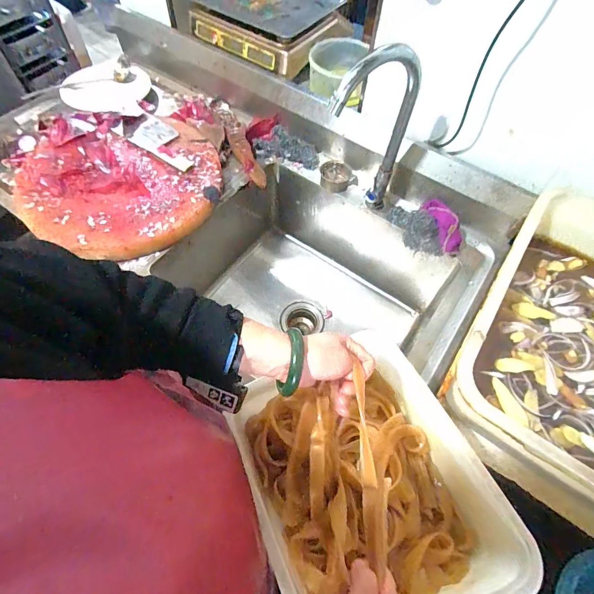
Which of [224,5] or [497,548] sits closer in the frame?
[497,548]

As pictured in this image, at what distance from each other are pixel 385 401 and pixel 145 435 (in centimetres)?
34.9

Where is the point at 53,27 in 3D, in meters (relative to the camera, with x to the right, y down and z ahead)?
(-1.007, -1.117, 1.494)

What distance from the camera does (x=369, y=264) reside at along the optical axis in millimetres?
977

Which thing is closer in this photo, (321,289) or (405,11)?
(405,11)

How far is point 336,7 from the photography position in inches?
35.21

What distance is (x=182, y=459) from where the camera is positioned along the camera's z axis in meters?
0.323

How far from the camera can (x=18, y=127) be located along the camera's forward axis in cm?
86.5

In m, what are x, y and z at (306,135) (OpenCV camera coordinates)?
(0.023, -0.379, 0.850)

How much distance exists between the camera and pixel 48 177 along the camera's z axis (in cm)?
74.4

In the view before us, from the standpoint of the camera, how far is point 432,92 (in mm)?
711

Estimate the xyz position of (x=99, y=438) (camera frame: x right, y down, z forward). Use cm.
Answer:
(-12.8, 9.2, 23.5)

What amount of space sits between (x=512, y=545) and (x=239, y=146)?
872mm

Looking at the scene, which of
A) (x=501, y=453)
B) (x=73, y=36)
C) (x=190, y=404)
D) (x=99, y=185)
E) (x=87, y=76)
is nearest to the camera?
(x=190, y=404)

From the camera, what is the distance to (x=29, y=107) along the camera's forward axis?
0.940m

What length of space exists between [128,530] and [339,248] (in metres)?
0.858

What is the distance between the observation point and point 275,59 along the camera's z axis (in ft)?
2.767

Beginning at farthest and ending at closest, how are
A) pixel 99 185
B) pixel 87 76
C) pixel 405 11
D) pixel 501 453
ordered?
pixel 87 76 → pixel 99 185 → pixel 405 11 → pixel 501 453

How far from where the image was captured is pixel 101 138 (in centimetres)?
84.2

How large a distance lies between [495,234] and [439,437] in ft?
1.582

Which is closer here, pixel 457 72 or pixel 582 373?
pixel 582 373

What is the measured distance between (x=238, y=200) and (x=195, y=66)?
1.205 feet

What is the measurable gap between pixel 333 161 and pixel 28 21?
1424 millimetres
